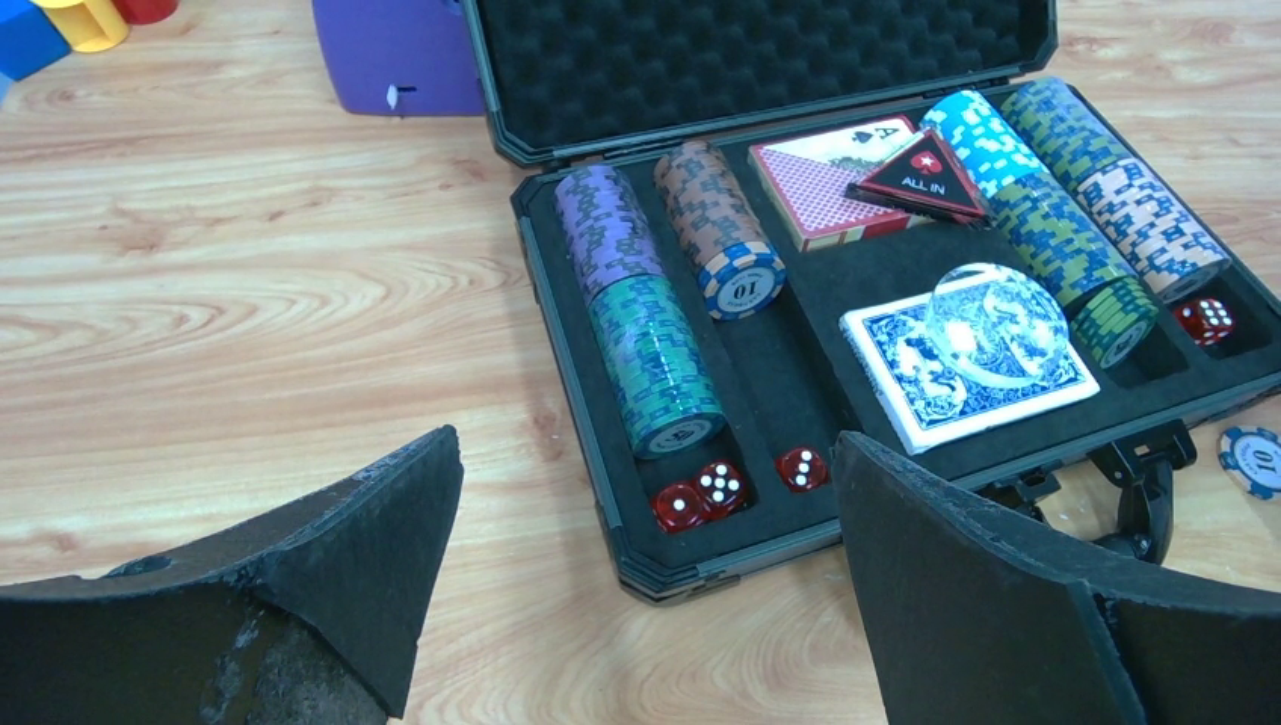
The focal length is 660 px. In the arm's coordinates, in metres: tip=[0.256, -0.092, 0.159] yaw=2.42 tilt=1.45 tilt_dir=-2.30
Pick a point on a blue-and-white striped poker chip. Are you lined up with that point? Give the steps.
Blue-and-white striped poker chip: pixel (1247, 444)
Going straight down, the gripper lands at: (638, 564)
Error right in the image ≈ 0.305 m
Error up in the image ≈ 0.075 m
Image right, in the arm's axes = (cos(yaw), sin(yaw)) = (cos(2.42), sin(2.42)) = (-0.751, 0.661)
Image up, in the arm's axes = (-sin(yaw), cos(yaw)) = (-0.661, -0.751)
Move = error right × image right + error up × image up = 0.305 × (-0.751, 0.661) + 0.075 × (-0.661, -0.751) = (-0.279, 0.145) m
Goal = tip + move = (0.256, -0.092) + (-0.279, 0.145) = (-0.023, 0.053) m
Length of the move = √((-0.279)² + 0.145²) = 0.314 m
Lined up (within 0.02 m)? 0.314 ≥ 0.02, so no
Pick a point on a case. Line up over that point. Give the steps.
Case: pixel (620, 76)
Going straight down, the gripper lands at: (638, 564)
Error right in the image ≈ -0.014 m
Error up in the image ≈ 0.247 m
Image right, in the arm's axes = (cos(yaw), sin(yaw)) = (cos(2.42), sin(2.42)) = (-0.751, 0.661)
Image up, in the arm's axes = (-sin(yaw), cos(yaw)) = (-0.661, -0.751)
Move = error right × image right + error up × image up = -0.014 × (-0.751, 0.661) + 0.247 × (-0.661, -0.751) = (-0.153, -0.195) m
Goal = tip + move = (0.256, -0.092) + (-0.153, -0.195) = (0.103, -0.287) m
Length of the move = √((-0.153)² + (-0.195)²) = 0.248 m
Lined up before the move (within 0.02 m)? 0.248 ≥ 0.02, so no
